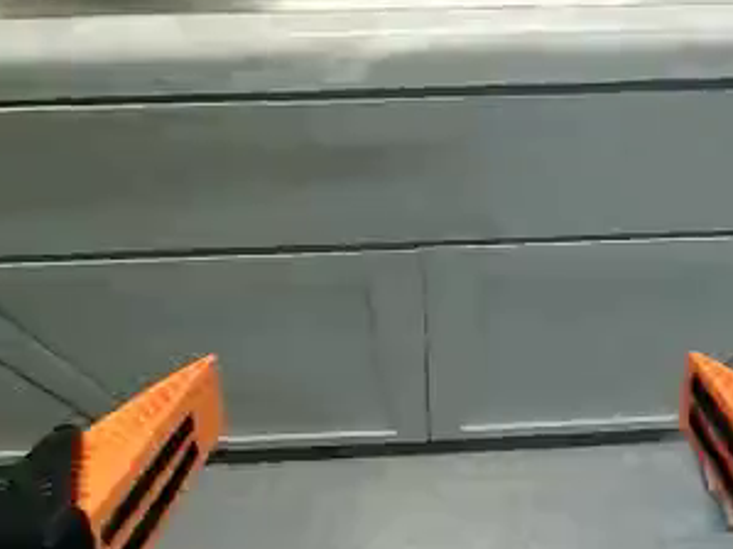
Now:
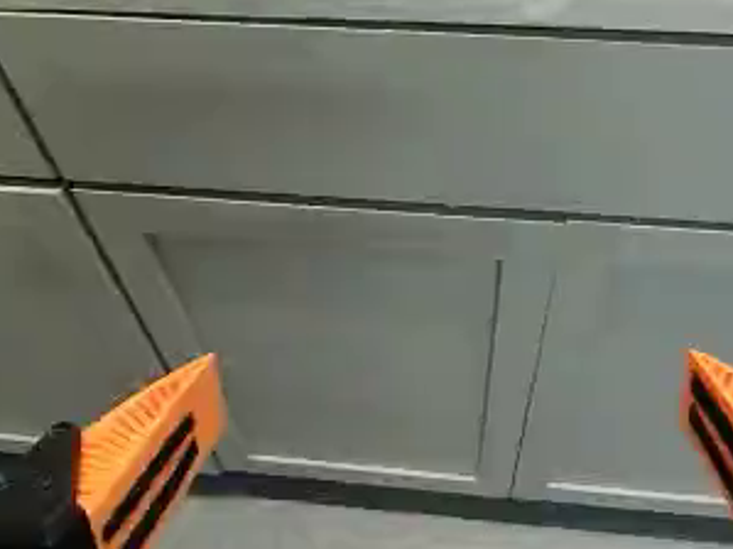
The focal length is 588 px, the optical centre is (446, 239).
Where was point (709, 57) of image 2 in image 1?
[540, 105]
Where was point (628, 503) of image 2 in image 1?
[536, 431]
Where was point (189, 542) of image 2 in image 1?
hidden
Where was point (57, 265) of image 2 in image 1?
out of view
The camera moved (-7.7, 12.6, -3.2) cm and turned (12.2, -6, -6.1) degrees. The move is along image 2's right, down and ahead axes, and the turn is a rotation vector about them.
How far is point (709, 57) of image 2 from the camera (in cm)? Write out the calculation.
Same point in image 1: (540, 105)
Lens distortion: small
Without the rotation = (540, 105) rotated by (-12.2, 6, 6.1) degrees = (609, 245)
Parallax in y = 245 - 57 = 188 px
Pixels from centre = 245 - 239 = 6 px
Depth = (focal length * move down - pixels from centre * move ahead) / parallax = (588 * 12.6 - 6 * (-3.2)) / 188 = (7408.8 - (-19.2)) / 188 = 7428 / 188 = 39.5 cm
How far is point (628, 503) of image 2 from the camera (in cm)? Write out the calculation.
Same point in image 1: (536, 431)
Lens distortion: small
Without the rotation = (536, 431) rotated by (-12.2, 6, 6.1) degrees = (582, 602)
Parallax in y = 602 - 503 = 99 px
Pixels from centre = 602 - 239 = 363 px
Depth = (focal length * move down - pixels from centre * move ahead) / parallax = (588 * 12.6 - 363 * (-3.2)) / 99 = (7408.8 - (-1161.6)) / 99 = 8570.4 / 99 = 86.6 cm
